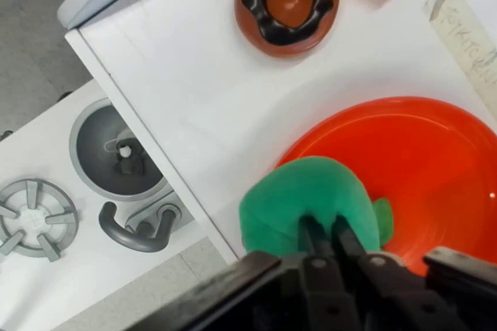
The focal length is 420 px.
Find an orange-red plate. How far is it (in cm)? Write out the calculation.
Location: (462, 177)
Opposite edges: (391, 215), (471, 114)
Span in the image = √((471 - 391)² + (215 - 114)²) = 129 px
Actual span ≈ 8.3 cm
Distance from the camera = focal length · actual span / span in the image = 420 · 8.3 / 129 = 27.0 cm
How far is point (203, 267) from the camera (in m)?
1.212
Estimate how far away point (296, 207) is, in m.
0.172
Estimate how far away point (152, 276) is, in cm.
121.1
